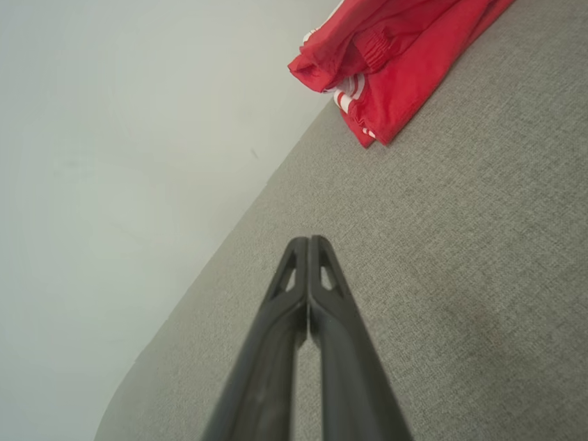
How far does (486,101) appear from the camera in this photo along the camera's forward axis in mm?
176

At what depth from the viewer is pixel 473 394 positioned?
0.421 ft

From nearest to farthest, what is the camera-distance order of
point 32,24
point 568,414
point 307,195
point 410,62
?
point 568,414
point 410,62
point 307,195
point 32,24

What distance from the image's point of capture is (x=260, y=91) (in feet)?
1.716

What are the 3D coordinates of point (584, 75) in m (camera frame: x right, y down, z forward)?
(0.130, -0.065, 0.139)

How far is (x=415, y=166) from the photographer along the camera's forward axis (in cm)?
19.9

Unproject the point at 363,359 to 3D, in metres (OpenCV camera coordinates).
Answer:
(0.013, 0.025, 0.062)

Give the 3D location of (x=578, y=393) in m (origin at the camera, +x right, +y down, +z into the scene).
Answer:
(0.091, 0.056, 0.103)

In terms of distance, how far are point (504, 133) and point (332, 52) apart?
0.131 m

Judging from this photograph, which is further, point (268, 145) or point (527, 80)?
point (268, 145)

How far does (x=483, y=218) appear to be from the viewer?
0.151m

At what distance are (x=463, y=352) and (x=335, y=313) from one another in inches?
3.74

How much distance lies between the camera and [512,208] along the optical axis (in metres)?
0.142

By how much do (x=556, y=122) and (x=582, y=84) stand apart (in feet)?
0.066

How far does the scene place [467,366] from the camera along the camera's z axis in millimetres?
134

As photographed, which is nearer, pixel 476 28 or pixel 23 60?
pixel 476 28

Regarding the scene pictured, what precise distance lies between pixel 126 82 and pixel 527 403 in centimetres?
55.9

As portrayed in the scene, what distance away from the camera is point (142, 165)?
0.568 m

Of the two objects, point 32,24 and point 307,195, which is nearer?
point 307,195

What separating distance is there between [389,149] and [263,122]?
14.14 inches

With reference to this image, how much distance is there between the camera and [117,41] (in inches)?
18.22

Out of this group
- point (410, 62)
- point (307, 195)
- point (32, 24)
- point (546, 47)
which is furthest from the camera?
point (32, 24)

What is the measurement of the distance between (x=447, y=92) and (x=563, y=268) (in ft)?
0.425
